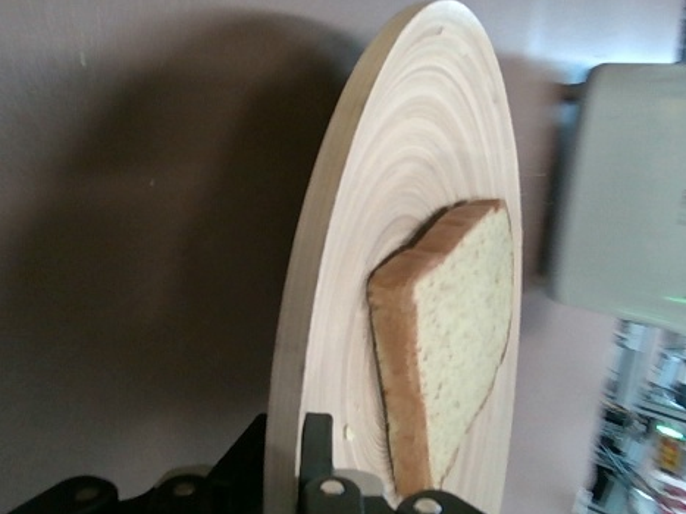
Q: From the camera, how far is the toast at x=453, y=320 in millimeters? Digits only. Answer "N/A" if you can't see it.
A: 251
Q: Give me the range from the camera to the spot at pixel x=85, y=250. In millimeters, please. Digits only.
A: 168
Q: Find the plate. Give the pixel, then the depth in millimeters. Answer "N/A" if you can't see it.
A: x=419, y=174, 240 millimeters
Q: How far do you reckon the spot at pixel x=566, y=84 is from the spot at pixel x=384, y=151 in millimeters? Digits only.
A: 390
